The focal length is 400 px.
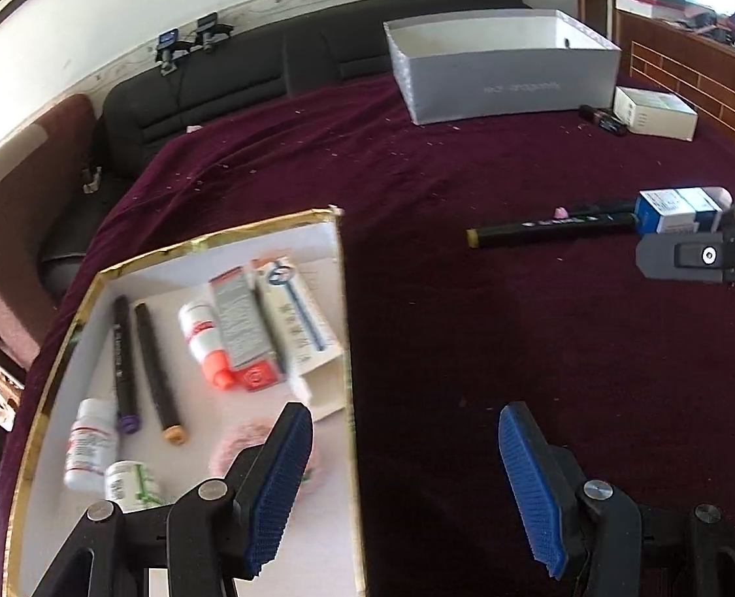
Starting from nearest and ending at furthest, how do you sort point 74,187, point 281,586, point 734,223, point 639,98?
point 281,586
point 734,223
point 639,98
point 74,187

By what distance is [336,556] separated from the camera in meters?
0.161

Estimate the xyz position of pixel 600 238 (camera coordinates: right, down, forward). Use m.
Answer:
(0.182, -0.049, 0.274)

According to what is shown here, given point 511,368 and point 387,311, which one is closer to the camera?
point 511,368

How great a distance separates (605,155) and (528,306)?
253 millimetres

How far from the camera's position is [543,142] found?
39.6 cm

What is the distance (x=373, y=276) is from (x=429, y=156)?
0.618 feet

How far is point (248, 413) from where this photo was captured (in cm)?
22.7

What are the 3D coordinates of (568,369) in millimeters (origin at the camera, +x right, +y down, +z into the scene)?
(115, 41, 208)

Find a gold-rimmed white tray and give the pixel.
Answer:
[336, 319]

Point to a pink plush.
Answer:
(234, 451)

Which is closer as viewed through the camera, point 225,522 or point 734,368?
point 225,522

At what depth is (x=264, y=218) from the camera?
0.380 meters

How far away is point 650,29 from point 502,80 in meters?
1.034

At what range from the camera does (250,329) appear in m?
0.238

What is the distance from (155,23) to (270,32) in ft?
1.819

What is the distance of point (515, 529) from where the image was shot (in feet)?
0.508

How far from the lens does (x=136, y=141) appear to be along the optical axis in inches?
51.23

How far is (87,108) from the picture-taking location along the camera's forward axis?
1303mm
